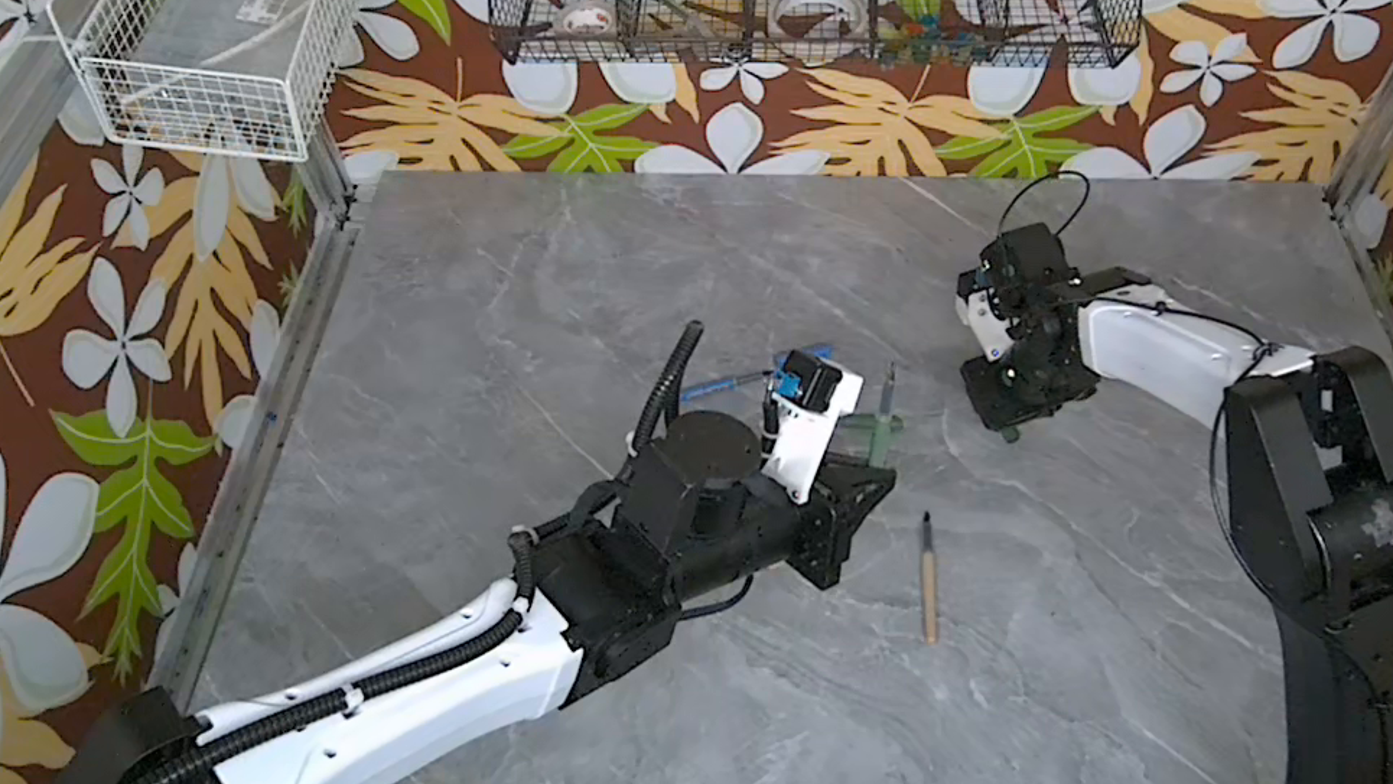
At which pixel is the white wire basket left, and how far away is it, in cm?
(217, 12), 87.4 cm
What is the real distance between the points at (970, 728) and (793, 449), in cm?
33.5
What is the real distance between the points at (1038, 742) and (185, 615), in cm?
76.2
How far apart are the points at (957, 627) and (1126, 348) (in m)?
0.318
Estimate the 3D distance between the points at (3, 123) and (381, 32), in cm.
44.2
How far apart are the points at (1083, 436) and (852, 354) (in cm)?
24.1
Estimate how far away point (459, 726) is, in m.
0.519
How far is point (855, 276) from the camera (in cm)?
114.8
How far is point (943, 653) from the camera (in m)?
0.891
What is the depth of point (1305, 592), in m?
0.576
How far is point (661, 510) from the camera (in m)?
0.586
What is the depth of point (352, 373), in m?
1.083
